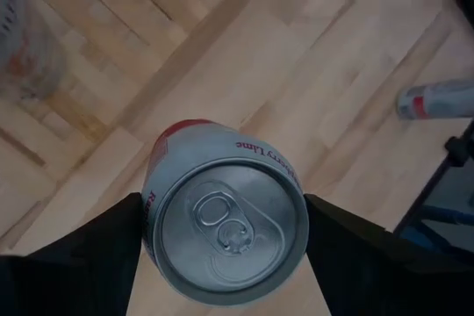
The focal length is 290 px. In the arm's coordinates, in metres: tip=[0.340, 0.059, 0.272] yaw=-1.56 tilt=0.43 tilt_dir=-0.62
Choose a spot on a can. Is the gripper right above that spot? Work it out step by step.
Can: pixel (226, 213)
Going straight down, the gripper lands at: (224, 210)
Gap right in the picture ≈ -0.006 m
Gap up in the picture ≈ 0.002 m
Picture right, in the arm's axes = (cos(yaw), sin(yaw)) = (cos(-1.56), sin(-1.56)) = (0.011, -1.000)
Picture up, in the arm's axes = (-sin(yaw), cos(yaw)) = (1.000, 0.011)
Move = gap right × picture right + gap up × picture up = -0.006 × (0.011, -1.000) + 0.002 × (1.000, 0.011) = (0.002, 0.006) m
Target = tip + move = (0.340, 0.059) + (0.002, 0.006) = (0.342, 0.065) m
Distance to move = √(0.002² + 0.006²) = 0.006 m
Lined up (within 0.02 m)? 0.006 < 0.02, so yes
